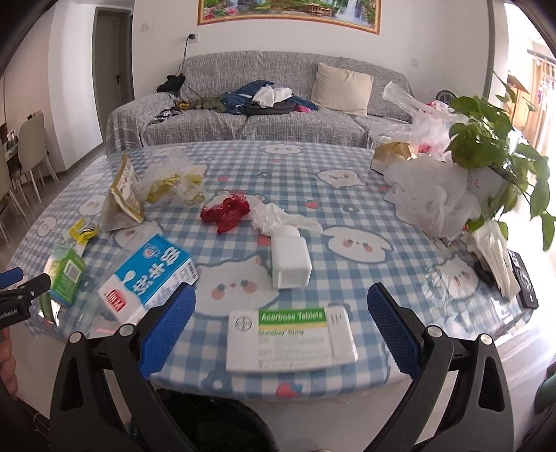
[request] what is distance of the white plastic bottle seen at (290,261) to the camera
(in centimetres)
[reply] 21.7
[request] Of the blue-and-white milk carton seen at (149,275) and the crumpled red wrapper seen at (227,210), which is a longer way from the camera?
[reply] crumpled red wrapper
[request] For this image, determine the depth of the flat white tablet box seen at (292,339). (in centimetres)
[reply] 17.0
[request] Need depth of pixel (352,184) from the camera. (in centimetres)
[reply] 43.0
[request] Less than 50 cm between the lens and pixel (121,145)? Yes or no?
[reply] No.
[request] Pixel (312,93) and pixel (464,182): which one is nearer to the camera?
[reply] pixel (464,182)
[request] Check whether the distance from the camera to pixel (155,277) is below 32 cm. Yes or no?
[reply] Yes.
[request] So how far away from us is pixel (279,214) in this picture (centimetres)?
[reply] 30.9
